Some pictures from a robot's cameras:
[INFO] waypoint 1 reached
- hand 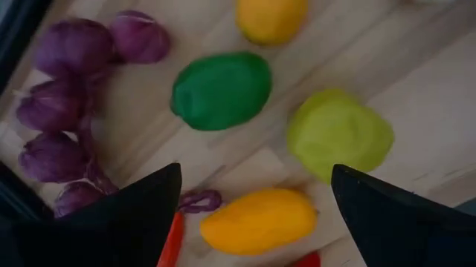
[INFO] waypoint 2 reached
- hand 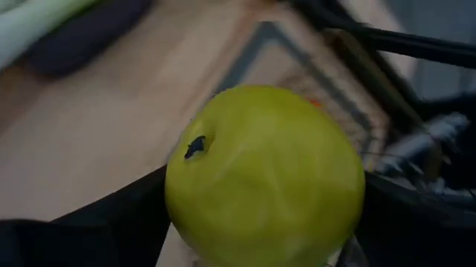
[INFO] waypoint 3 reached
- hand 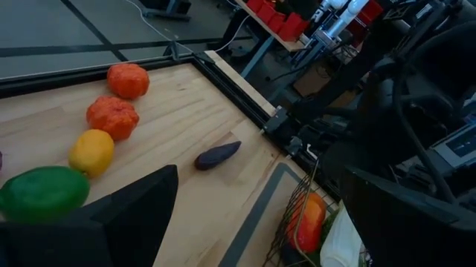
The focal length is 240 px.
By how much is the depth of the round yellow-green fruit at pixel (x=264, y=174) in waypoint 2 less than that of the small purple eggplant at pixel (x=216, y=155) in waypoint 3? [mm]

431

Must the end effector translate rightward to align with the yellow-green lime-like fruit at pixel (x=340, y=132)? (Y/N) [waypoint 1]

Y

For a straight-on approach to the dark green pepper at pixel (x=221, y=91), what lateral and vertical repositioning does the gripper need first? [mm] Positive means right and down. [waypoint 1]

-23, -26

